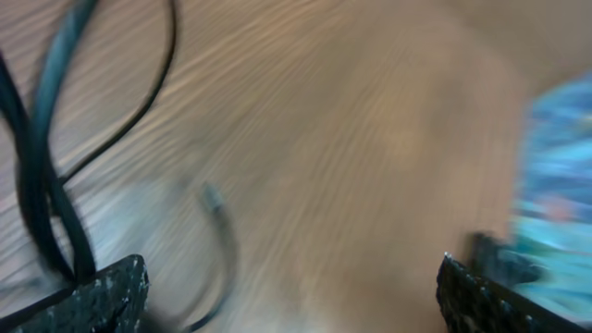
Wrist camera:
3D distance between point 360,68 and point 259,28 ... 13.9cm.
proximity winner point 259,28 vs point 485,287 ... Point 485,287.
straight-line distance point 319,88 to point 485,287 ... 30.6cm.
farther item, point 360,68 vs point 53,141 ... Point 360,68.
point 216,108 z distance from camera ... 28.9cm.
